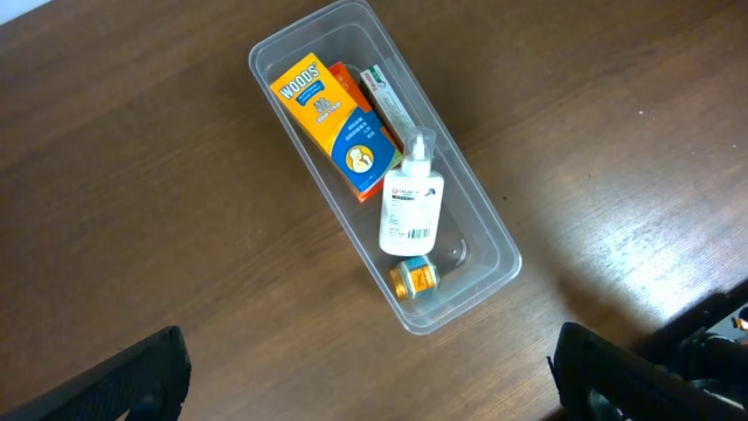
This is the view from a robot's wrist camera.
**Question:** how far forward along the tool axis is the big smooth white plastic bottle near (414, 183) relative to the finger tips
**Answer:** 0.29 m ahead.

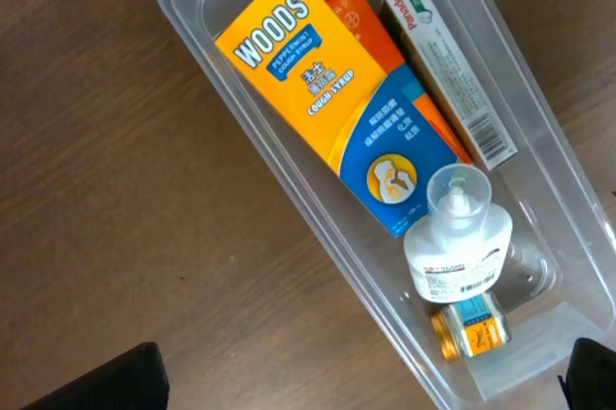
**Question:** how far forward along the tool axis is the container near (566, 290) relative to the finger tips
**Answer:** 0.19 m ahead.

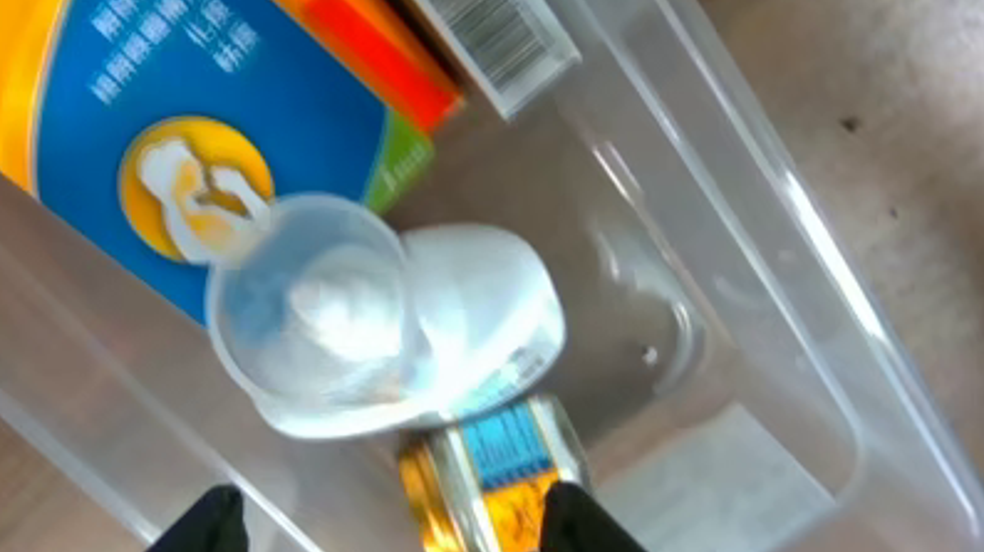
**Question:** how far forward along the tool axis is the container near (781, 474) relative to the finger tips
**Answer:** 0.10 m ahead.

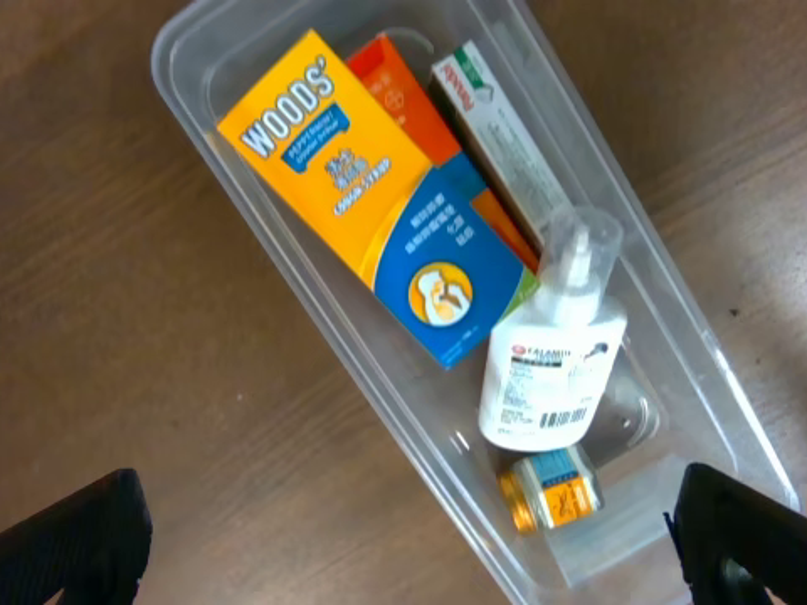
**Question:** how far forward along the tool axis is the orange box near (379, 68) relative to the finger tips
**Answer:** 0.21 m ahead.

